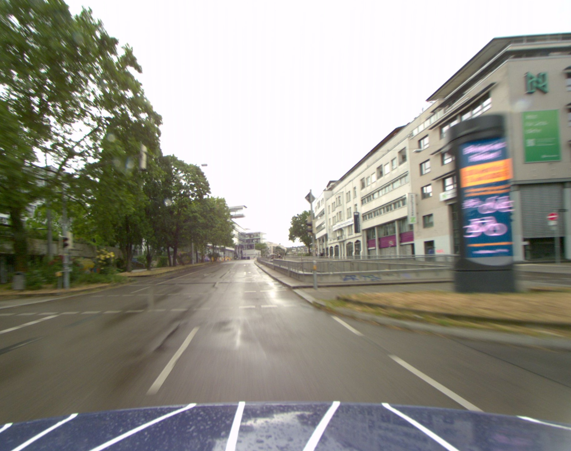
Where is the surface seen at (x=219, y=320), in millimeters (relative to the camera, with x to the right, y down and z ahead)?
(-1798, 2559, 7094)

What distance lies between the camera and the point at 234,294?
40.5ft

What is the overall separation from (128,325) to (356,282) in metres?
10.8

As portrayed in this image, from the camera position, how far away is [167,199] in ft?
104

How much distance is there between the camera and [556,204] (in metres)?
27.9

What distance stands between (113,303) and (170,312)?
12.5ft

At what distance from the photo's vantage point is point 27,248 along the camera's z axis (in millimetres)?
15929

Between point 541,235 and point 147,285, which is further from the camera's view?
point 541,235

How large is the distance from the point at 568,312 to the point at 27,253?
24.5 m

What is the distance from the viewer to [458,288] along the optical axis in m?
8.88

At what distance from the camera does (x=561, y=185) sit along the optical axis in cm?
2807

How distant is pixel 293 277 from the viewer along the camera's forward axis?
18080 mm

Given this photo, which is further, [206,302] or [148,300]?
[148,300]

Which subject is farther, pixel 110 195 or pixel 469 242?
pixel 110 195

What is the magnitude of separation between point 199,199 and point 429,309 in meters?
41.2

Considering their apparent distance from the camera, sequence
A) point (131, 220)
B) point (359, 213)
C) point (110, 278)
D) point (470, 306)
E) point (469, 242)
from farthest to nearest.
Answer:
point (359, 213)
point (131, 220)
point (110, 278)
point (469, 242)
point (470, 306)

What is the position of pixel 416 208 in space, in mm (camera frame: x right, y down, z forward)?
(16302, -1923, 39590)

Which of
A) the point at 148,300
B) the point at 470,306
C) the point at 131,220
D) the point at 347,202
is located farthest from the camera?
the point at 347,202

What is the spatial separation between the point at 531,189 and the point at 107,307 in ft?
109

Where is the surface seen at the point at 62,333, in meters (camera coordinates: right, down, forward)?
(-5.48, 2.61, 5.82)

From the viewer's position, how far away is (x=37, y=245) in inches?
911

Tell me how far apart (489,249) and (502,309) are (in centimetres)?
254

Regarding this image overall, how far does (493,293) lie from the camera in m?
8.26
